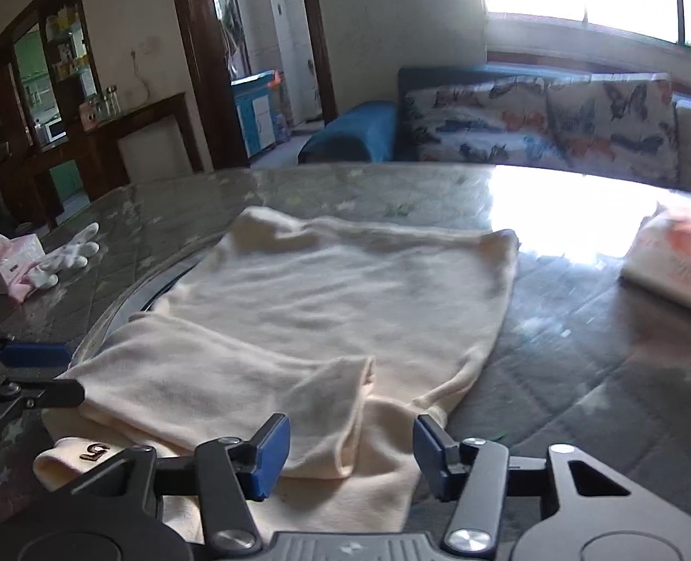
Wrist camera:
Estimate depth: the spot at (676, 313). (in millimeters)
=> 233 mm
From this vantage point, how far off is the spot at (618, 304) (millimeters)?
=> 252 mm
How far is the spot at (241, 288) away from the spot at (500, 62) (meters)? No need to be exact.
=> 2.00 m
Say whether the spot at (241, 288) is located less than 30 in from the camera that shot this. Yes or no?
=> yes
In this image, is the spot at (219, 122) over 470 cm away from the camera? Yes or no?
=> no
